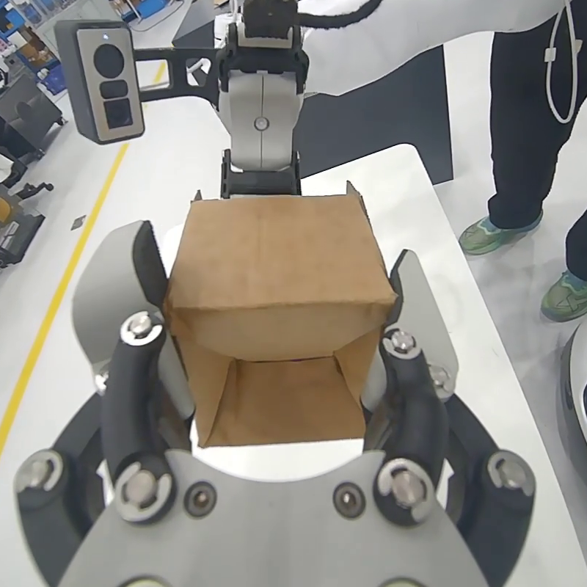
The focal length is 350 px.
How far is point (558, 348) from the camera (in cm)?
97.0
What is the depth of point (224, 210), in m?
0.149
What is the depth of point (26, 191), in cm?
307.0
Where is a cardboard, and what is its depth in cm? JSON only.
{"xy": [279, 301], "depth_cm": 10.9}
